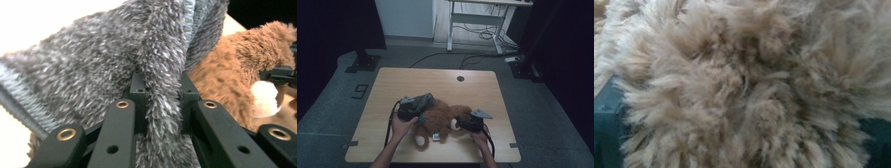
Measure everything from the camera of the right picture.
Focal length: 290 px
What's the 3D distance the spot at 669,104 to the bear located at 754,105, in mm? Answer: 20 mm
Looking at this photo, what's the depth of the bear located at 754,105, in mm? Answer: 69 mm
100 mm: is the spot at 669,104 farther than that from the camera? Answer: no
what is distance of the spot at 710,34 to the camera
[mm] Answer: 70 mm
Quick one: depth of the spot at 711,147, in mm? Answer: 68 mm
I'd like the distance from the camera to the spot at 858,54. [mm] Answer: 69 mm
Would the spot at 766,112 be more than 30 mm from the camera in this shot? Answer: yes
